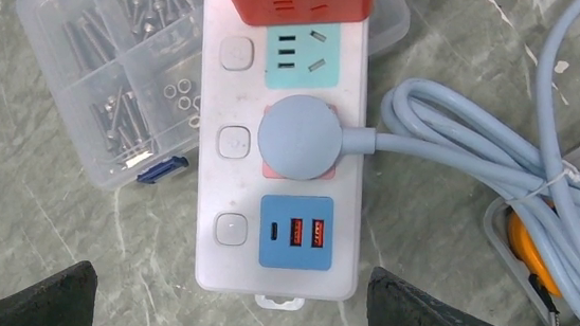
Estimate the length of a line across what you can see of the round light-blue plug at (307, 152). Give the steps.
Actual size ≈ 3.3 cm
Opposite edges: (293, 179), (332, 110)
Apparent size = √((332 − 293)² + (179 − 110)²) = 79 px
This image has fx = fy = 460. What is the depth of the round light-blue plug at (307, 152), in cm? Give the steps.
Depth = focal length × actual size / apparent size = 460 × 3.3 / 79 = 19.2 cm
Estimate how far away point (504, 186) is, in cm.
21.1
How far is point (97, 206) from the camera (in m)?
0.32
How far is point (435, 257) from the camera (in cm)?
27.1
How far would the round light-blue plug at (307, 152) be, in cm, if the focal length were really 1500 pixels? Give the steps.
Depth = focal length × actual size / apparent size = 1500 × 3.3 / 79 = 62.7 cm
